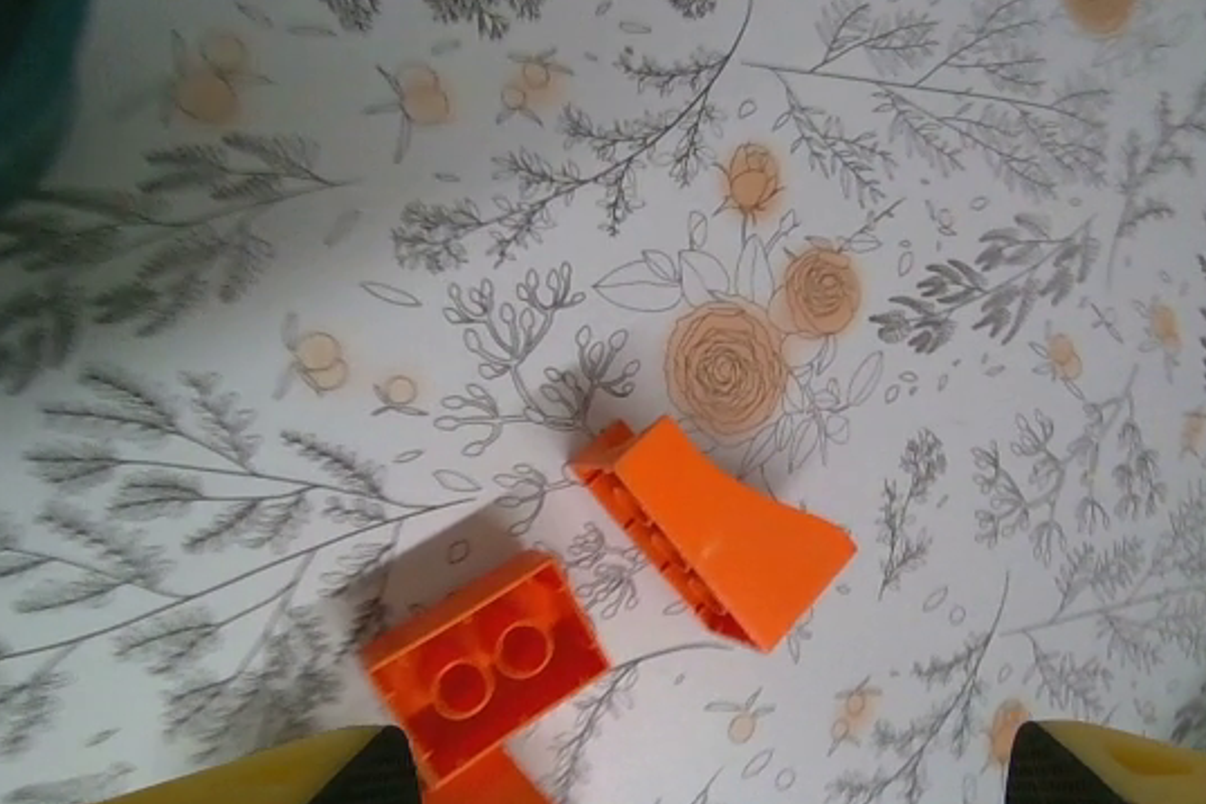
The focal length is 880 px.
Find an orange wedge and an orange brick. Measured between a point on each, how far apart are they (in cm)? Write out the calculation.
Orange wedge: pixel (719, 533), depth ≈ 21.2 cm
Orange brick: pixel (486, 663), depth ≈ 19.7 cm
Difference in the image plane ≈ 6.0 cm
Depth difference = 21.2 - 19.7 = 1.5 cm
Total distance = √(difference in the image plane² + depth difference²) = √(6.0² + 1.5²) = 6.2 cm
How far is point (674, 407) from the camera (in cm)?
24.2
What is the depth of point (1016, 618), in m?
0.300
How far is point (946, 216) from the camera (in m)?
0.287
